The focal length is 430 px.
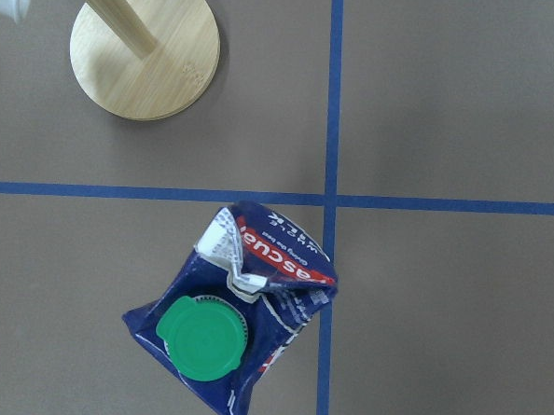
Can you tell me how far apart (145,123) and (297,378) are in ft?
0.82

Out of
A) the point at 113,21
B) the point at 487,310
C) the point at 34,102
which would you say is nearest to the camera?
the point at 113,21

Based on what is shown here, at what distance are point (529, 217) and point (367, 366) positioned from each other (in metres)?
0.18

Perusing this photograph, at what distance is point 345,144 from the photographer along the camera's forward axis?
363 mm

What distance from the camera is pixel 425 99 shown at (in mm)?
361

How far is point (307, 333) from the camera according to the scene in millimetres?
358

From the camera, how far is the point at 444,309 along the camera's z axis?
13.90 inches

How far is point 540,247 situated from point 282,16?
0.948ft

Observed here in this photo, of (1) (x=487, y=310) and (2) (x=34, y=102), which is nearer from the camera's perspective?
(1) (x=487, y=310)

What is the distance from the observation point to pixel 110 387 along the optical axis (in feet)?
1.19

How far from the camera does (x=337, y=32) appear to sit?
0.37m

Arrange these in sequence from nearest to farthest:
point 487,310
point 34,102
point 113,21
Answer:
point 113,21
point 487,310
point 34,102

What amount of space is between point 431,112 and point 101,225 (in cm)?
29.3

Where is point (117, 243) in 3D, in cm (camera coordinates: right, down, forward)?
(-13.4, 3.1, 36.9)

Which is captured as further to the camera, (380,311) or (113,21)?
(380,311)

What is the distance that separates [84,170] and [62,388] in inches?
7.27

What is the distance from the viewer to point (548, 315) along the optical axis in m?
0.35

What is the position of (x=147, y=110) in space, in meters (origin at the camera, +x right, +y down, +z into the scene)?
(-0.106, -0.080, 0.360)

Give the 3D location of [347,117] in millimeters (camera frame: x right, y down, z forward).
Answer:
(59, -75, 364)

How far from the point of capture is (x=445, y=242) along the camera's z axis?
0.35m

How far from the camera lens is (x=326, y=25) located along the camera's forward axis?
368 millimetres

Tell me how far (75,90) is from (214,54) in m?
0.13
